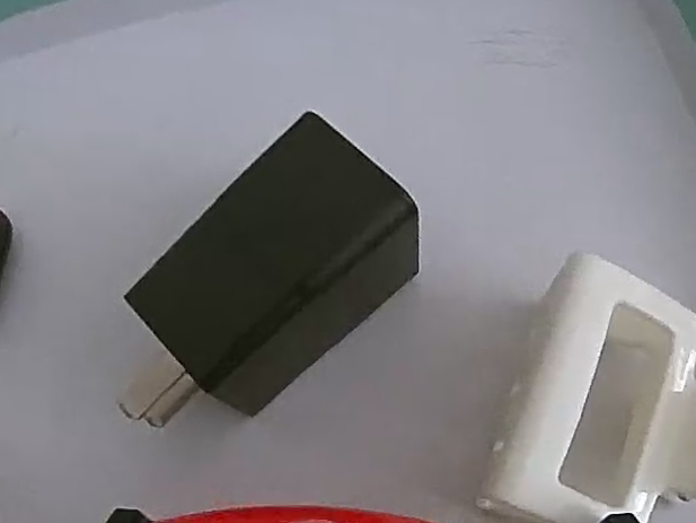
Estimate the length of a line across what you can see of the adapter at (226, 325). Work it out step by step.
Real size ≈ 6.6 cm
Endpoints: (135, 417), (381, 170)
Size in the image = √((381 - 135)² + (417 - 170)²) = 349 px
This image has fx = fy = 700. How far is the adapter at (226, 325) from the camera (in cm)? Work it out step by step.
Depth = focal length × real size / size in the image = 700 × 6.6 / 349 = 13.2 cm
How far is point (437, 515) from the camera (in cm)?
14.6
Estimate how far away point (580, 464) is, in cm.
12.9
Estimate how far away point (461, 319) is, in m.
0.158
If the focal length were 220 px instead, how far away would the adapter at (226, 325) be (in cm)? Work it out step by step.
Depth = focal length × real size / size in the image = 220 × 6.6 / 349 = 4.2 cm
